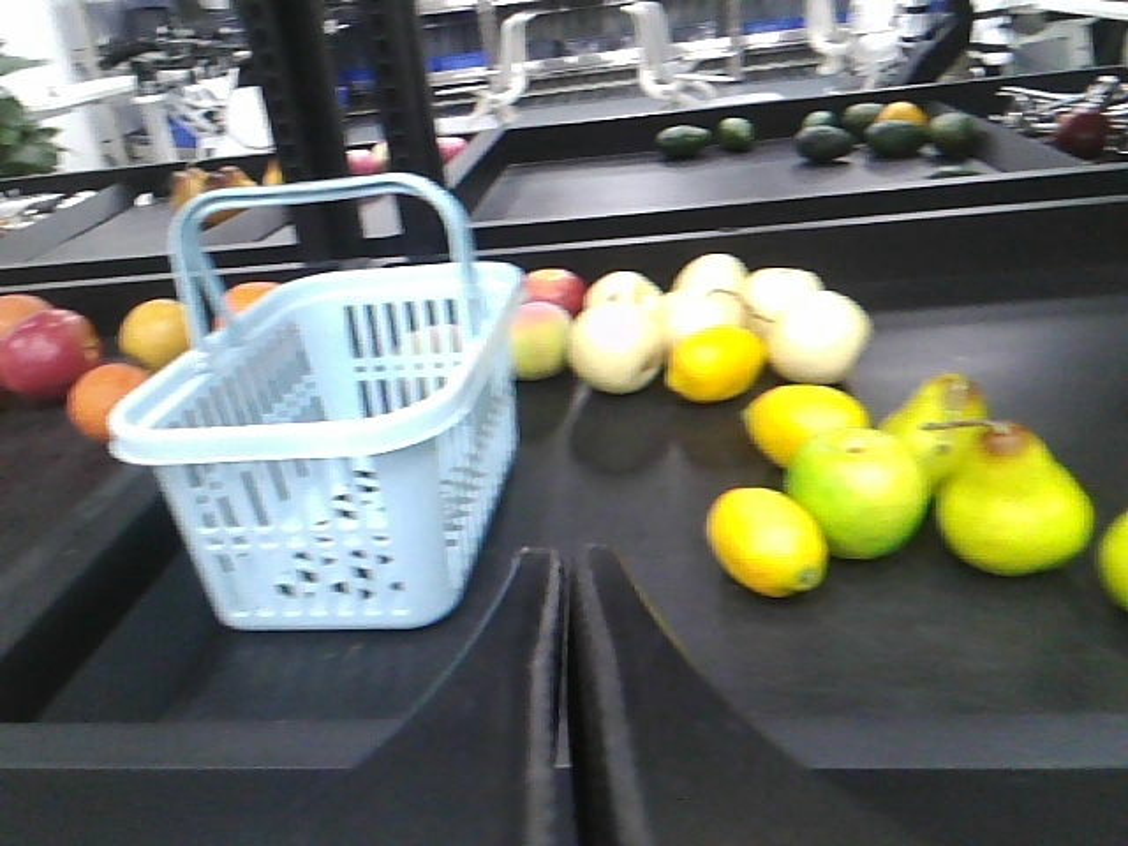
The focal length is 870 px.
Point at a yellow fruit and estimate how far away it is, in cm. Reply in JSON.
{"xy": [769, 545], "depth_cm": 49.5}
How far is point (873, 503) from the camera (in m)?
0.503
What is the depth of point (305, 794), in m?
0.360
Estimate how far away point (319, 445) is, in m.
0.441
